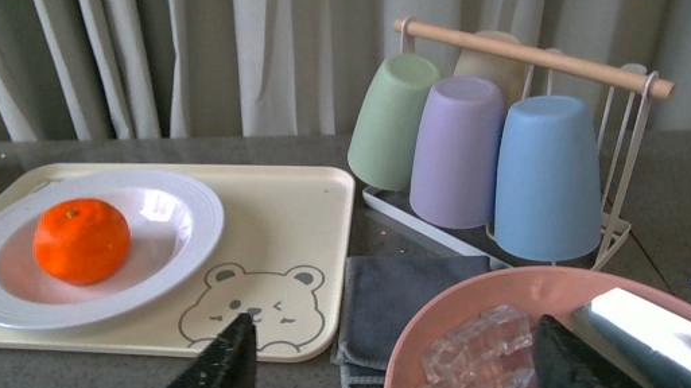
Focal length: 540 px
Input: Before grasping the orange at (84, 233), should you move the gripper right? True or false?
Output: false
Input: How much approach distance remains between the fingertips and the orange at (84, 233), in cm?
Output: 28.7 cm
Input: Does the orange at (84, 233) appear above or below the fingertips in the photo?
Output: above
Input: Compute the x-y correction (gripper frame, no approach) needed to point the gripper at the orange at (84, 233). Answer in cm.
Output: left by 22.5 cm and down by 16.3 cm
